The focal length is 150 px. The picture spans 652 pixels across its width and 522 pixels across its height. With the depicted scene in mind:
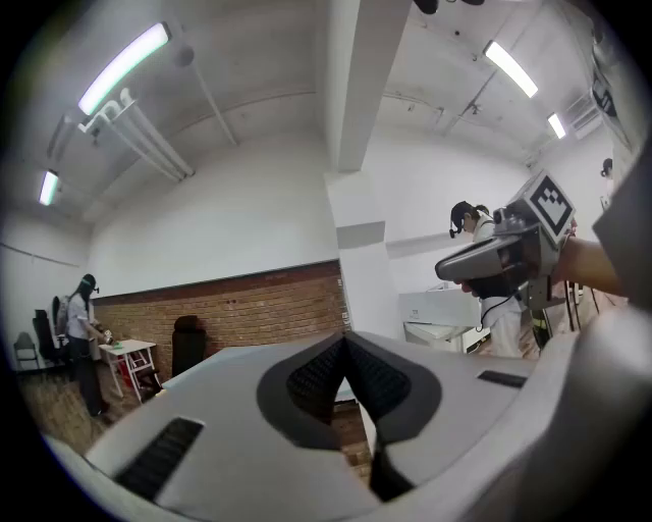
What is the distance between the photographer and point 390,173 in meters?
1.48

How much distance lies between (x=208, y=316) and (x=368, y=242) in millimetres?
1654

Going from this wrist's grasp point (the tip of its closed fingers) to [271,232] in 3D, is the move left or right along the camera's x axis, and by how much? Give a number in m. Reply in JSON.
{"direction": "left", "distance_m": 0.525}

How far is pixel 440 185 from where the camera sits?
1.51 metres

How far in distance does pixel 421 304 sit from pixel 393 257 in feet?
1.72

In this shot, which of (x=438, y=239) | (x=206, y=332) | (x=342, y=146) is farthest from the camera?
(x=438, y=239)

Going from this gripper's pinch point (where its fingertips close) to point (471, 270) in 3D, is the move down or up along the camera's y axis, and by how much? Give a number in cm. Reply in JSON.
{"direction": "up", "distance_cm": 3.9}

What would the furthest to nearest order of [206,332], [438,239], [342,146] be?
[438,239]
[206,332]
[342,146]

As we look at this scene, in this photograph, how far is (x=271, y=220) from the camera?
128.5cm

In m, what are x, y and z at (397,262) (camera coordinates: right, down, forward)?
(0.611, 0.044, 1.349)

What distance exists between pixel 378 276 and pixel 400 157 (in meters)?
1.46

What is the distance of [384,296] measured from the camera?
115.4 centimetres

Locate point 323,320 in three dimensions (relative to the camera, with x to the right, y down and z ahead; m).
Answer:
(-0.070, 0.547, 1.276)

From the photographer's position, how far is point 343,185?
1.15 meters

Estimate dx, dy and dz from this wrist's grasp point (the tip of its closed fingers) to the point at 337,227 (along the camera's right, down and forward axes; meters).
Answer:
(0.037, -0.267, 0.971)

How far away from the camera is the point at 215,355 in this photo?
960 millimetres

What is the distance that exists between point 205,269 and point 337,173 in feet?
4.74

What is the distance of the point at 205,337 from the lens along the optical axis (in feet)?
3.50

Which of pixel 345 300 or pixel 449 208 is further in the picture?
pixel 449 208

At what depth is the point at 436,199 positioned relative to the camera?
1467mm

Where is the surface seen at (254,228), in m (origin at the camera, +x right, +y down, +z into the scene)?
(-0.684, -0.256, 1.262)

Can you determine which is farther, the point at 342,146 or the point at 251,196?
the point at 251,196

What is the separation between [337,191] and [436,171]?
4.713 feet

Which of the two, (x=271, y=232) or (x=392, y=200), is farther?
(x=392, y=200)

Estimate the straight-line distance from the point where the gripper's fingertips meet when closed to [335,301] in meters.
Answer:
1.25

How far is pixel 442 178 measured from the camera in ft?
5.04

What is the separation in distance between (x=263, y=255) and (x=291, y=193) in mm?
630
